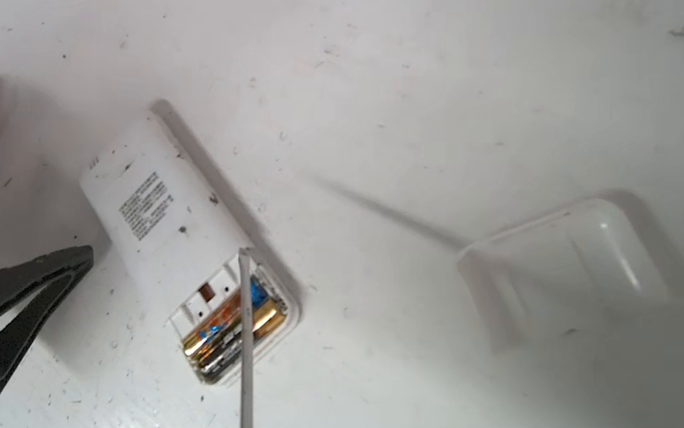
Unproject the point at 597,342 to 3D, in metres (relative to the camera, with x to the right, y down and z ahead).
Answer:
(0.084, 0.041, 0.178)

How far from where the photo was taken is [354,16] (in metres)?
0.22

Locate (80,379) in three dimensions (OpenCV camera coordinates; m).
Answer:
(-0.132, 0.079, 0.210)

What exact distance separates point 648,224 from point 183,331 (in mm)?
177

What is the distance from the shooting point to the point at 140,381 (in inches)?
8.05

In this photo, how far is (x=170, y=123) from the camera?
0.23m

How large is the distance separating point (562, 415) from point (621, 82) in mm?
115

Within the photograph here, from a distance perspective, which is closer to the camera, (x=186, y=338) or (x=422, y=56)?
(x=186, y=338)

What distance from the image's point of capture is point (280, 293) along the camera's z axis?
0.19 metres

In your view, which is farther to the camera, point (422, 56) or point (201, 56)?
point (201, 56)

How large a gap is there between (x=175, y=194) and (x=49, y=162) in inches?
4.15

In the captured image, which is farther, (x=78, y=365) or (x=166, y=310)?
(x=78, y=365)

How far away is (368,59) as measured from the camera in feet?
0.71

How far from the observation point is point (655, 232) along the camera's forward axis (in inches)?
7.19

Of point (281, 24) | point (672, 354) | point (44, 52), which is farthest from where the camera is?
point (44, 52)

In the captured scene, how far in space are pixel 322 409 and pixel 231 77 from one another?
0.15 metres

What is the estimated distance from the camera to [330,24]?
0.22 metres

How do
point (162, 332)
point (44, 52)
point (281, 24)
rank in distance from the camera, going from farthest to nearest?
point (44, 52) → point (281, 24) → point (162, 332)

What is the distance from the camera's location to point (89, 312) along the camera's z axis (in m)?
0.22

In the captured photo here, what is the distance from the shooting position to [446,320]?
18.7 centimetres

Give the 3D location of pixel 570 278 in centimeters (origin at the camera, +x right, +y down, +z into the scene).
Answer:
(7.8, 2.1, 18.4)

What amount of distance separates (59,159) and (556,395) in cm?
26.0

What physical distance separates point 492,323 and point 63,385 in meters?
0.20
